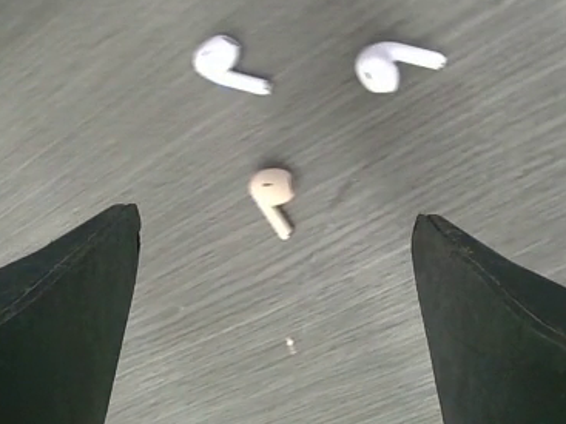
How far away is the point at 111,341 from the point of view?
133 mm

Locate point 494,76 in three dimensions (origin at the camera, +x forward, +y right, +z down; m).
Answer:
(0.215, 0.077, -0.049)

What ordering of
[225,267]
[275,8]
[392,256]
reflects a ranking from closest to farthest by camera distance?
1. [275,8]
2. [392,256]
3. [225,267]

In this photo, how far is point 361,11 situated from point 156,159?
0.357 ft

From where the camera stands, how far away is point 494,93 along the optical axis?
8.54 inches

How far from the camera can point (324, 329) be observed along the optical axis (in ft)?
0.89

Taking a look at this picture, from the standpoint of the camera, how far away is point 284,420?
0.963 ft

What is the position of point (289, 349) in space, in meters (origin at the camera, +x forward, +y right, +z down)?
(0.279, 0.003, 0.061)

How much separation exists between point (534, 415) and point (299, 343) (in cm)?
19.9

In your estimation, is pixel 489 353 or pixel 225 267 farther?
pixel 225 267

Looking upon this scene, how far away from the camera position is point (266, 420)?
0.973 feet

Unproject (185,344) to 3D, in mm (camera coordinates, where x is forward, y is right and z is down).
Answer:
(294, -46, 63)

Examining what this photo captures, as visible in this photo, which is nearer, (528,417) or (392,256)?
(528,417)

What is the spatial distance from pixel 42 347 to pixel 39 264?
0.057ft

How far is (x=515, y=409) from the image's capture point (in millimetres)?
87

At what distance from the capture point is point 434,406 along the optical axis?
26.9 centimetres

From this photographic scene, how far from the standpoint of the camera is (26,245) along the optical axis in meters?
0.30

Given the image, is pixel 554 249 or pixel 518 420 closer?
pixel 518 420

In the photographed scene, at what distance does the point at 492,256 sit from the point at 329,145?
0.13m

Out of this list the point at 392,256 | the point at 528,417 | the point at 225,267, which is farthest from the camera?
the point at 225,267

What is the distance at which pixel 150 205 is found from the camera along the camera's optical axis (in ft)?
0.90

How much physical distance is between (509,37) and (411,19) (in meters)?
0.04

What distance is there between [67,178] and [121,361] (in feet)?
0.32
